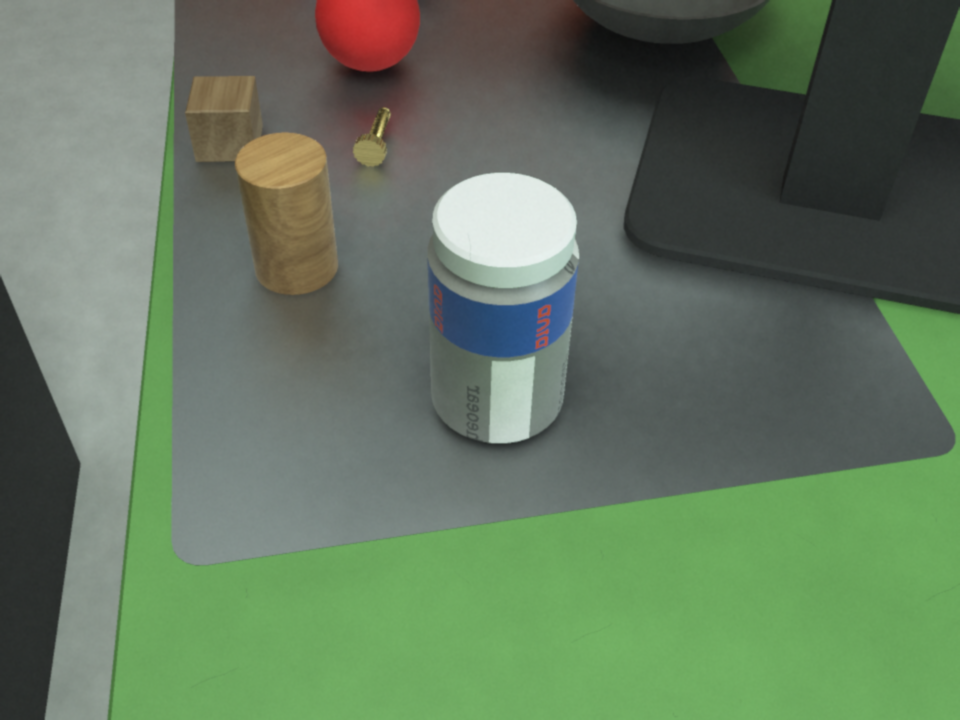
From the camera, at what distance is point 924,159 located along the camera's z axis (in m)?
0.637

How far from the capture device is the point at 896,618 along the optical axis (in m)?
0.444

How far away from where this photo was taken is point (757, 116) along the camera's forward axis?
0.664 m

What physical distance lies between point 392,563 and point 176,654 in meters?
0.093

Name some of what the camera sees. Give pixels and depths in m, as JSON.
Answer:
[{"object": "cylinder", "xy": [288, 212], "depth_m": 0.525}, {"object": "jar", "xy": [501, 305], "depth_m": 0.430}]

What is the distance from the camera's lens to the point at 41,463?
4.606 ft

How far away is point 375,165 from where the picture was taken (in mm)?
640

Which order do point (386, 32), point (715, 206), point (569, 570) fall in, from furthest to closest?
point (386, 32) > point (715, 206) > point (569, 570)

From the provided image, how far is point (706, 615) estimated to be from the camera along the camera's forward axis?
444 mm

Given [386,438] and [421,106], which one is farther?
[421,106]

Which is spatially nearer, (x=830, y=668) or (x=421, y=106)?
(x=830, y=668)

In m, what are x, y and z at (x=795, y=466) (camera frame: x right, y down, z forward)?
(0.145, 0.049, 0.496)

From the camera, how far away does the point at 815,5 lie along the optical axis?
77.6 centimetres

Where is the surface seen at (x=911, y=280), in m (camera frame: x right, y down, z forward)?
(0.226, -0.042, 0.567)

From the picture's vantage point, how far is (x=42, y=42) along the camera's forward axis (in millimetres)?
2354

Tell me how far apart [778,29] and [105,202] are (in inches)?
60.29

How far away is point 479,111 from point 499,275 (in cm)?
28.8

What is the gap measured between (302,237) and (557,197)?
0.504 ft
